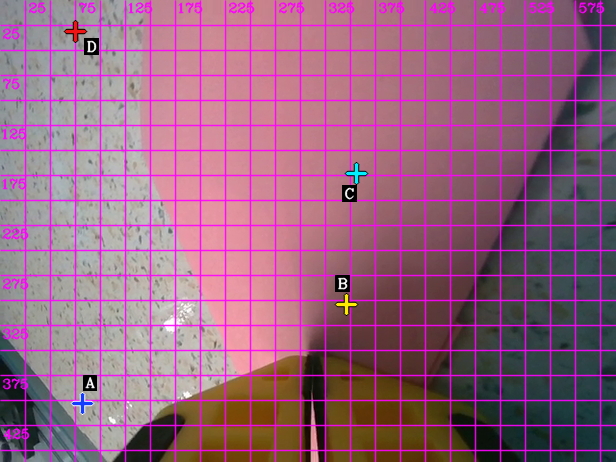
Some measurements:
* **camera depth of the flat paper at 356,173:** 7.3 cm
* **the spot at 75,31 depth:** 11.9 cm
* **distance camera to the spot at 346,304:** 8.2 cm
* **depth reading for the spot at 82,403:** 21.8 cm
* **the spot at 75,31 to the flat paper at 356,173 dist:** 11.0 cm
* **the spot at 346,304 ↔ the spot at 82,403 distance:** 21.2 cm
